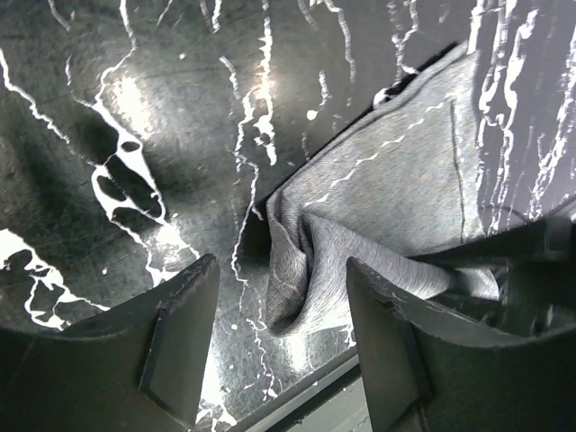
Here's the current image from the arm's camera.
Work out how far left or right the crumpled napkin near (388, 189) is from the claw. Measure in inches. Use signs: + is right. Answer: 2.9
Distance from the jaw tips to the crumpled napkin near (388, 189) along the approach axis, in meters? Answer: 0.101
